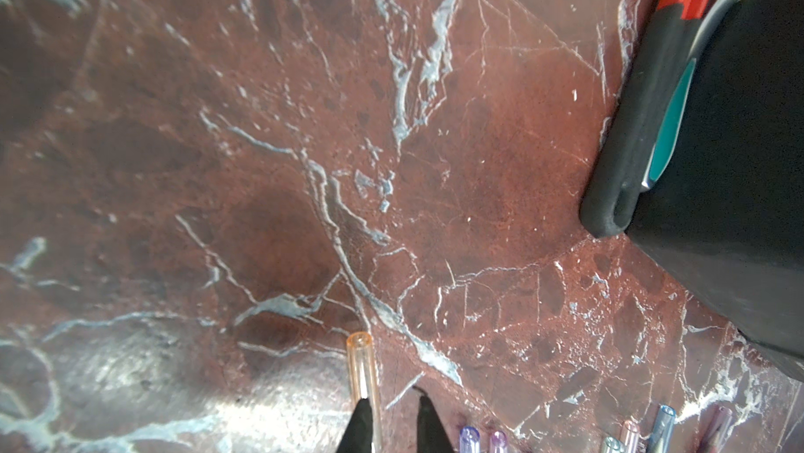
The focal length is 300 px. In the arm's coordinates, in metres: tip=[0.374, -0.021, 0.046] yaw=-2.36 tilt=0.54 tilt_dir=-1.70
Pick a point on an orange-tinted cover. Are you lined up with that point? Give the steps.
Orange-tinted cover: pixel (361, 367)
Going straight down, the gripper lands at: (367, 369)
Error right in the picture ≈ -0.001 m
Error up in the picture ≈ 0.001 m
Picture right, in the arm's axes = (cos(yaw), sin(yaw)) = (cos(-2.36), sin(-2.36)) = (-0.710, -0.704)
Picture up, in the arm's axes = (-sin(yaw), cos(yaw)) = (0.704, -0.710)
Move = error right × picture right + error up × picture up = -0.001 × (-0.710, -0.704) + 0.001 × (0.704, -0.710) = (0.001, 0.000) m
Target = tip + move = (0.374, -0.021) + (0.001, 0.000) = (0.375, -0.021) m
Length of the move = √(0.001² + 0.000²) = 0.001 m
Lined up (within 0.02 m)? 0.001 < 0.02, so yes
